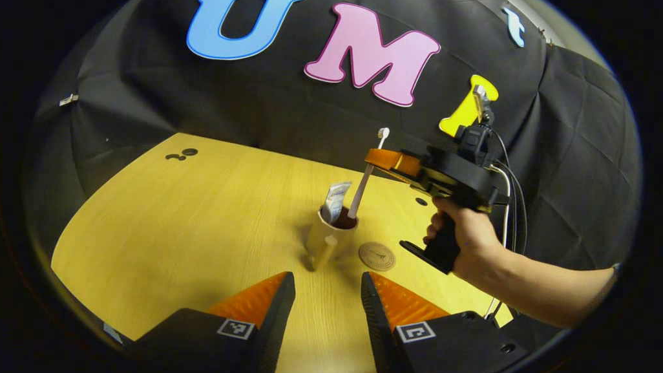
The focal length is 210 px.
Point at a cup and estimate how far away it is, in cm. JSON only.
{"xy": [326, 244], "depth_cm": 30.0}
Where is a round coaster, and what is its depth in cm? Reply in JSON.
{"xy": [377, 257], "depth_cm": 41.6}
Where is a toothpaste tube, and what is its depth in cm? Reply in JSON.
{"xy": [329, 212], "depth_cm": 35.4}
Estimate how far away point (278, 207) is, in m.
0.458
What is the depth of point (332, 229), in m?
0.331
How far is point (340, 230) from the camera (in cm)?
33.0
